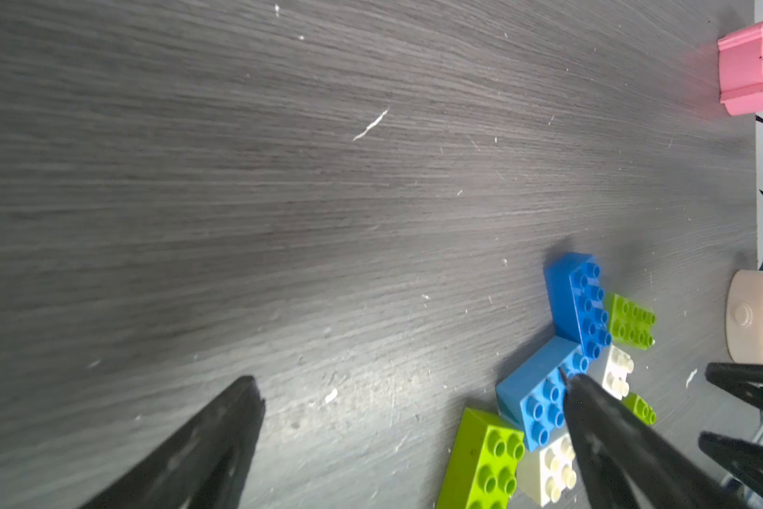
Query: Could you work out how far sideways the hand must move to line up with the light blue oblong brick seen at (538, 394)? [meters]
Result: Right: 0.08 m
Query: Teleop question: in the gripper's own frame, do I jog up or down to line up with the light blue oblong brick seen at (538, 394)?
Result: Down
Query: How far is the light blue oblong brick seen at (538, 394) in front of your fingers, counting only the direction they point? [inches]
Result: 2 in
